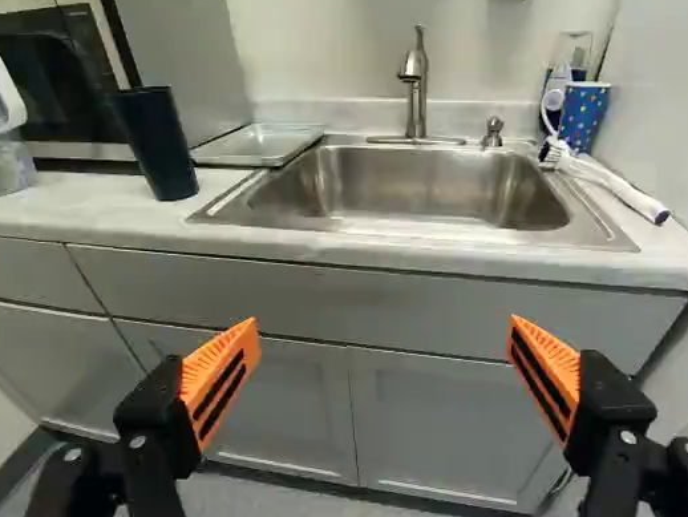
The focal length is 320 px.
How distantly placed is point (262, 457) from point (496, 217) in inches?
35.92

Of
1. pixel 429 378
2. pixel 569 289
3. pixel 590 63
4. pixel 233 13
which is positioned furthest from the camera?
pixel 233 13

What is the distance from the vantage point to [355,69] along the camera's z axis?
871mm

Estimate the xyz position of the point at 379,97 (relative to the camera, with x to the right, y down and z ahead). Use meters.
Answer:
(0.101, -0.452, 0.884)

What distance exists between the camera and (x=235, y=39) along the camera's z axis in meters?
0.90

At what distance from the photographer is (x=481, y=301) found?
424mm

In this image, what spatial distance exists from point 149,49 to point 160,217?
1.089 ft

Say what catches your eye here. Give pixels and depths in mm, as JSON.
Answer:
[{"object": "microwave", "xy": [175, 49], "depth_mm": 670}, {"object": "tray", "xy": [259, 144], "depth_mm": 877}, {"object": "dark cup", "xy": [158, 146], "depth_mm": 529}, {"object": "counter", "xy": [90, 219], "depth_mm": 544}, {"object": "sink", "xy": [401, 196], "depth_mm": 849}]

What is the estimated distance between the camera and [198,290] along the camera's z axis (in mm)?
550

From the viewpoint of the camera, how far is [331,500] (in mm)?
892

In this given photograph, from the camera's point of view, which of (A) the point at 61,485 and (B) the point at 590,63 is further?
(B) the point at 590,63

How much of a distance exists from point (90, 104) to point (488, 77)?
34.84 inches

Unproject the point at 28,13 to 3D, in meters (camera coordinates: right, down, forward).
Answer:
(-0.527, -0.410, 0.560)

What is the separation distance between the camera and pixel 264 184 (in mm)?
631

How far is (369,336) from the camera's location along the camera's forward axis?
0.52 metres

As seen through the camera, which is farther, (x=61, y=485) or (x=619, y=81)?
(x=619, y=81)

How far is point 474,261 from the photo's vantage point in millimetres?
392

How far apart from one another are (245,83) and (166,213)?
610 millimetres
